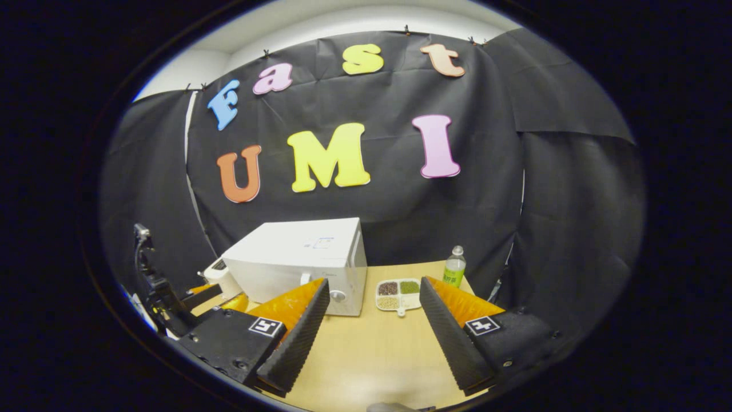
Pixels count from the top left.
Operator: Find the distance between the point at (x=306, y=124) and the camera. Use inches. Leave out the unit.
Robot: 27.5
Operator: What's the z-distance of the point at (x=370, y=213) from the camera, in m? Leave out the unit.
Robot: 0.792
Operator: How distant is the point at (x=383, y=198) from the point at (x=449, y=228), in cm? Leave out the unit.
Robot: 34.3
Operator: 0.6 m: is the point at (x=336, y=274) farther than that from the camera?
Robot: no
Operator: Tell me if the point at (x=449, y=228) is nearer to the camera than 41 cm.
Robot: no
